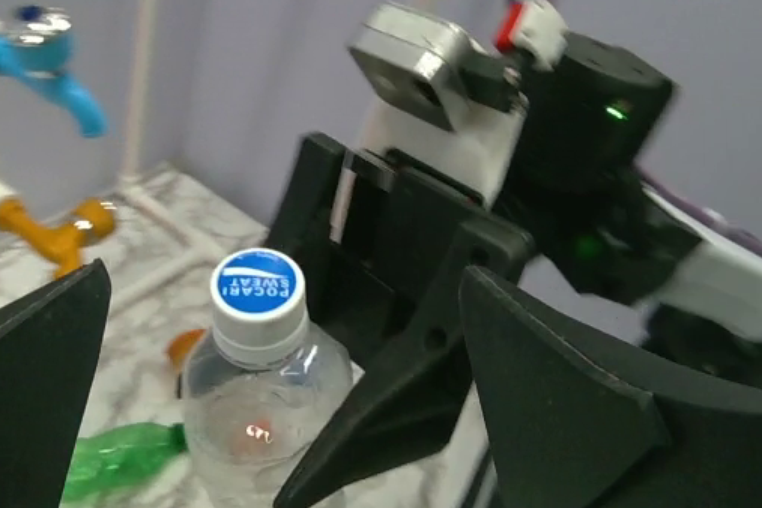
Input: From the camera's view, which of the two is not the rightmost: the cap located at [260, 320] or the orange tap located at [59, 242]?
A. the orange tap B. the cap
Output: A.
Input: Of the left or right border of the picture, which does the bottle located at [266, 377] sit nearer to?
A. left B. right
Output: A.
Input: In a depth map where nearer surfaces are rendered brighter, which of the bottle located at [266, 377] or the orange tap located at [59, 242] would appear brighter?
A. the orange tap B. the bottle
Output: B.
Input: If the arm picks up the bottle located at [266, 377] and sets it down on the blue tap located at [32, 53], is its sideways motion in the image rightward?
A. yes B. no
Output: B.
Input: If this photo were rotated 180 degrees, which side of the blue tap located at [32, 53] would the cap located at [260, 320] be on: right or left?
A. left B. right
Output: A.
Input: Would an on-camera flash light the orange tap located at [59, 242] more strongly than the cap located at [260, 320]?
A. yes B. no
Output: B.
